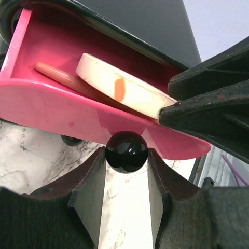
Query: So how far away from us is the copper lipstick tube at (54, 72) in this picture?
(1) 2.9 inches
(2) 12.2 inches
(3) 1.4 inches
(4) 6.0 inches
Result: (4)
Query: So how far away from us is the surface at (87, 72) in this picture?
(1) 5.1 inches
(2) 3.6 inches
Result: (1)
Query: So how far away from us is the surface at (61, 201) in this picture?
(1) 1.6 inches
(2) 5.8 inches
(3) 3.7 inches
(4) 2.4 inches
Result: (4)
Query: So how far away from us is the surface at (3, 177) in this picture?
(1) 2.5 inches
(2) 9.0 inches
(3) 4.7 inches
Result: (2)
